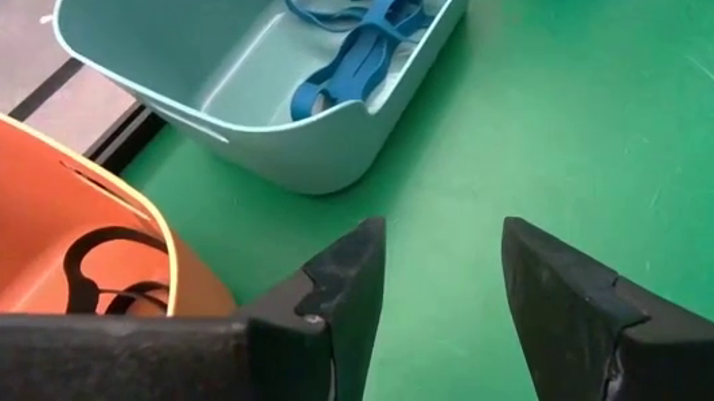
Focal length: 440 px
Prompt: How far must the fingertips go to be at the orange basket at pixel (51,207)? In centimeters, please. Answer in a sentence.
Response: The distance from the fingertips to the orange basket at pixel (51,207) is 27.1 cm.

Prompt: To center the gripper on the teal basket at pixel (174,19), go left or right? Answer in a sentence.
Response: To bring the tool in line with the teal basket at pixel (174,19), nudge it left.

Prompt: What's the range from the camera to the teal basket at pixel (174,19)? In centimeters, please. Answer in a sentence.
Response: In this image, the depth of the teal basket at pixel (174,19) is roughly 29.9 cm.

